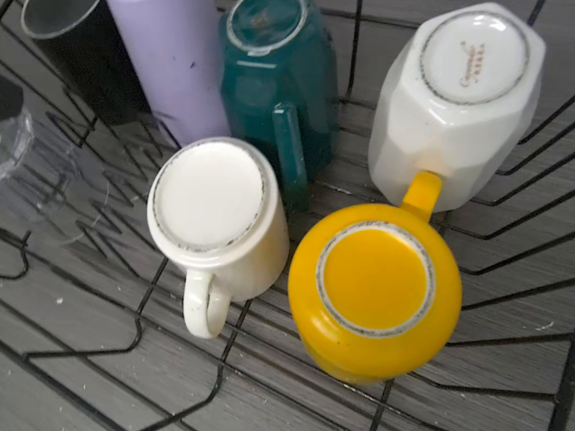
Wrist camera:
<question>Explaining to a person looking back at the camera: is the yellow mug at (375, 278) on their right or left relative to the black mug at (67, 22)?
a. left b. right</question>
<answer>a. left</answer>
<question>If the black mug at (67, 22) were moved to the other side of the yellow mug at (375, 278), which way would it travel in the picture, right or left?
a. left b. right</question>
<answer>b. right</answer>
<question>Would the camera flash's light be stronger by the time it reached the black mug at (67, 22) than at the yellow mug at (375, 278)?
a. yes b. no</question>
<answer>b. no</answer>
